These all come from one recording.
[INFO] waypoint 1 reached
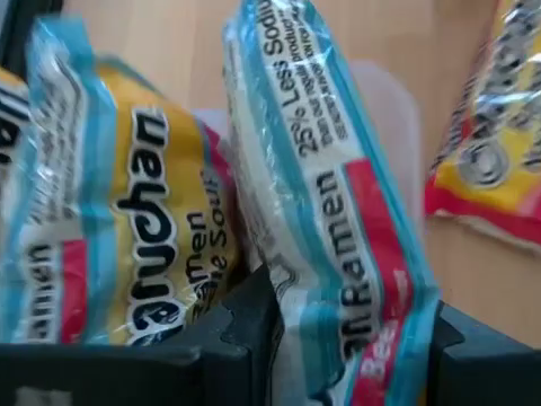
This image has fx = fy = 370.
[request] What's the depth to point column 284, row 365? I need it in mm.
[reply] 75
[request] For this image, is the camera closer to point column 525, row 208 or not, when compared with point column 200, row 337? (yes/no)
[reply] no
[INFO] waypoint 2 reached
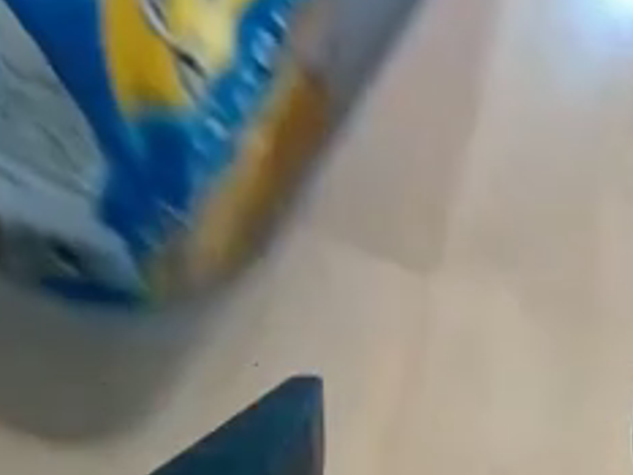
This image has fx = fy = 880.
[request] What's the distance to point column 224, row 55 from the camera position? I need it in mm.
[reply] 159
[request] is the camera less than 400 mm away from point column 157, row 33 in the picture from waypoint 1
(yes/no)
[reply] yes
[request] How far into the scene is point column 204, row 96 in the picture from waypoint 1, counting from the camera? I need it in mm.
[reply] 218
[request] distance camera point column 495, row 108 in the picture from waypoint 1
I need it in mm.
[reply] 157
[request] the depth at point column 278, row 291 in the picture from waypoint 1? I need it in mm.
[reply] 79
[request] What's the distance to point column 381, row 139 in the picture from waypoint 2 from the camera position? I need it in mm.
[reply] 261
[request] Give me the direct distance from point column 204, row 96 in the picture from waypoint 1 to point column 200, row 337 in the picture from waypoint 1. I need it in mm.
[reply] 181
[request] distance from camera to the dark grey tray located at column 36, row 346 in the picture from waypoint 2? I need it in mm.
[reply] 201
